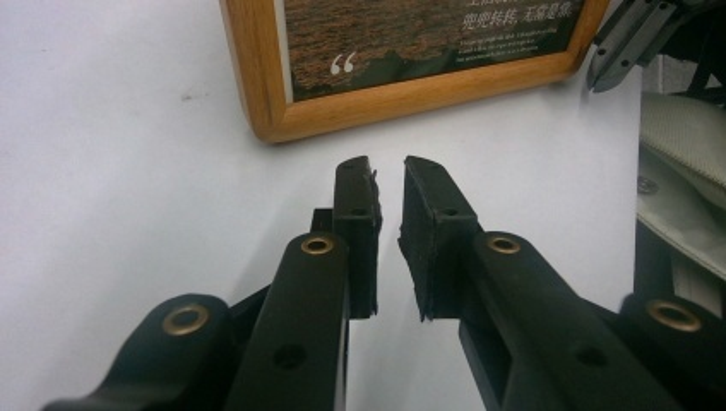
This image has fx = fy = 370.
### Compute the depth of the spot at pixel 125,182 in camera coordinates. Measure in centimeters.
13.5 cm.

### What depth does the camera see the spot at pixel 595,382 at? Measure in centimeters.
4.7 cm.

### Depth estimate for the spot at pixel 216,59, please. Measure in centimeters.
16.7 cm.

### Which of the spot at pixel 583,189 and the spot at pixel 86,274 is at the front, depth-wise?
The spot at pixel 86,274.

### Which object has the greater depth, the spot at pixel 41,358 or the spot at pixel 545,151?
The spot at pixel 545,151.

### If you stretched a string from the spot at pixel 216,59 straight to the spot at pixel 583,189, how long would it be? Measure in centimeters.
18.2 cm.

